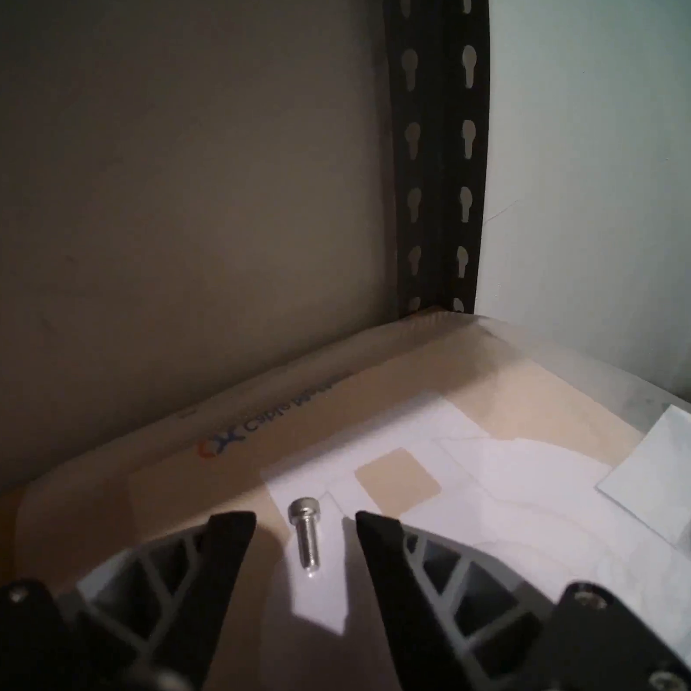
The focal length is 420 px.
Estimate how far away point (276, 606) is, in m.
0.121
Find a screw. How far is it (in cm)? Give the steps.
Position in the image: (306, 531)
Edges: (304, 497), (304, 569)
Apparent size = 569 − 497 = 72 px
Actual size ≈ 2.4 cm
Distance from the camera = focal length × actual size ÷ apparent size = 420 × 2.4 ÷ 72 = 14.0 cm
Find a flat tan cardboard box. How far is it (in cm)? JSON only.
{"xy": [89, 513], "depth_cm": 16.0}
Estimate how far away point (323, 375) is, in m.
0.209
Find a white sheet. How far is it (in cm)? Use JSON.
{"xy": [462, 519], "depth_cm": 13.1}
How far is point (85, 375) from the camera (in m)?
0.233
